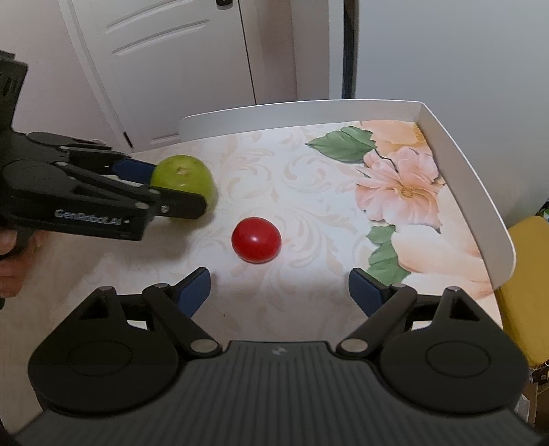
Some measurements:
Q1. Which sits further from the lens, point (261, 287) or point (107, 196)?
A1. Point (261, 287)

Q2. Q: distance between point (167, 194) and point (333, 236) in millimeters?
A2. 119 mm

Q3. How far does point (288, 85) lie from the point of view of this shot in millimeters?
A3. 1077 mm

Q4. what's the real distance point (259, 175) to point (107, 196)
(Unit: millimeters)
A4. 150 mm

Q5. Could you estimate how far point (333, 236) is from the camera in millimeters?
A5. 187 mm

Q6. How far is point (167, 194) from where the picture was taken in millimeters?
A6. 141 mm

